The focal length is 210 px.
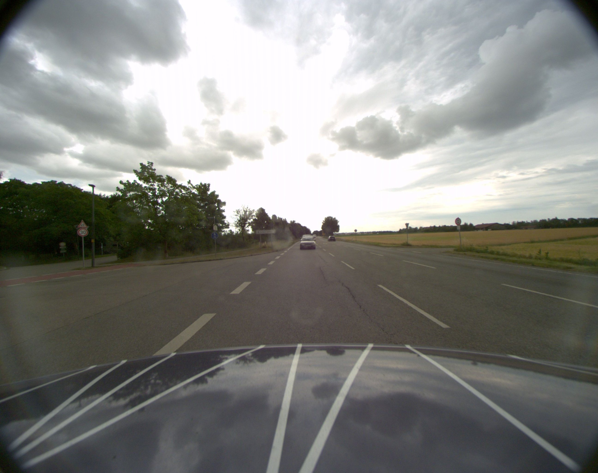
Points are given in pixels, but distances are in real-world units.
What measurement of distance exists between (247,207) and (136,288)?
35.3m

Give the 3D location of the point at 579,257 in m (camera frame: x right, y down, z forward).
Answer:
(16.19, 1.08, 12.18)

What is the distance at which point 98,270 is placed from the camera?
47.0 feet

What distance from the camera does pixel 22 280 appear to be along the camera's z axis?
11714 mm

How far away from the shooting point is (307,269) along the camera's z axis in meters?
10.1

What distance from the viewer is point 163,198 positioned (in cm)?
2258

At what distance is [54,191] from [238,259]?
36444 millimetres

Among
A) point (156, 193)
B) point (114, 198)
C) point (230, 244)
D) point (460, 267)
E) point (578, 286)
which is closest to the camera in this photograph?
point (578, 286)

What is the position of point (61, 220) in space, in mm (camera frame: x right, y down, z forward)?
(-34934, -2721, 30709)

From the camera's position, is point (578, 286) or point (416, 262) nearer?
point (578, 286)

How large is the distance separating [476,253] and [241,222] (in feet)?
119

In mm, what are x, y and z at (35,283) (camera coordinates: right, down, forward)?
(-12679, 2156, 10050)

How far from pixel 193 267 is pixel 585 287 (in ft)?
54.8

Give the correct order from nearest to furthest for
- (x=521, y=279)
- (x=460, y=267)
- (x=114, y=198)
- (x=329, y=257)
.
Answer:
(x=521, y=279) → (x=460, y=267) → (x=329, y=257) → (x=114, y=198)

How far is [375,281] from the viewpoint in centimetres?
726

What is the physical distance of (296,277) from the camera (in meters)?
8.55

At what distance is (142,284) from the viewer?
332 inches

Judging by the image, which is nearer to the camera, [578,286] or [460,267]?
[578,286]

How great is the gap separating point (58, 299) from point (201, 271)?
16.3 feet

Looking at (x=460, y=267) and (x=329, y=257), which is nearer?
(x=460, y=267)

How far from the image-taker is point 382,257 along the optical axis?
14.9m

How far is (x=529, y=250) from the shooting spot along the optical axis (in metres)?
16.5

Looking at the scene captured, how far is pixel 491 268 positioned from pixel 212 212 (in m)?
29.9
